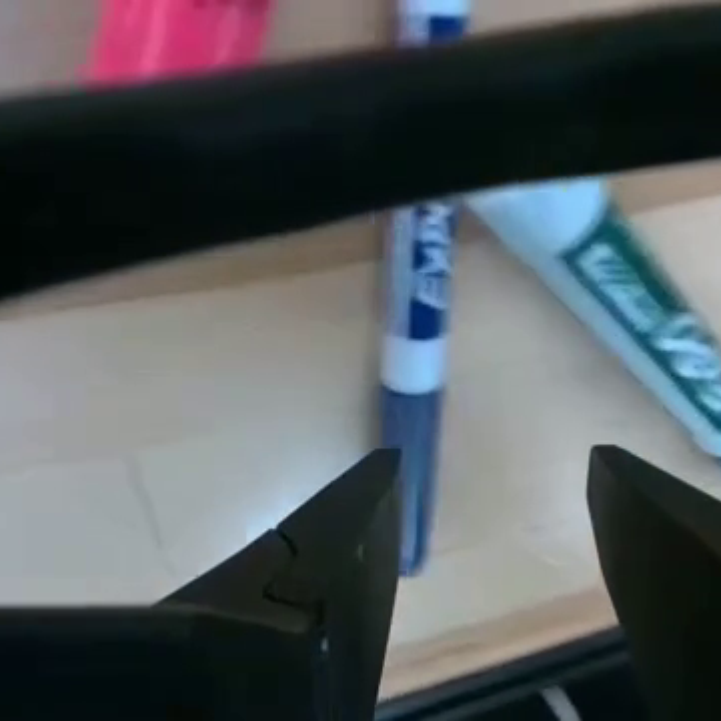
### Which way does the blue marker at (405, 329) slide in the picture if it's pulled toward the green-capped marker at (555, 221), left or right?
right

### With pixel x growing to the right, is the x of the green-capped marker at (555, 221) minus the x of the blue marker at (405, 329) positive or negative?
positive

